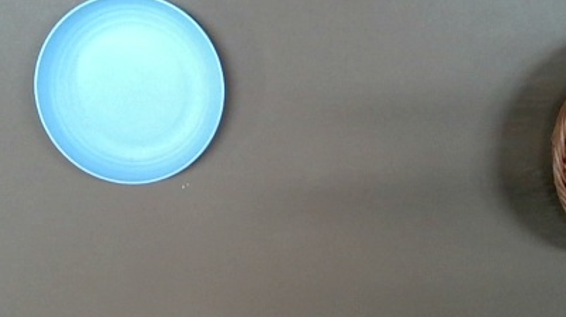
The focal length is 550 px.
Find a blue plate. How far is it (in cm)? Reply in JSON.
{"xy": [130, 90], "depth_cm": 58.7}
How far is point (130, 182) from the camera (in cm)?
59.2
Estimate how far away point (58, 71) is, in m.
0.58
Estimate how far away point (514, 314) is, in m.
0.65
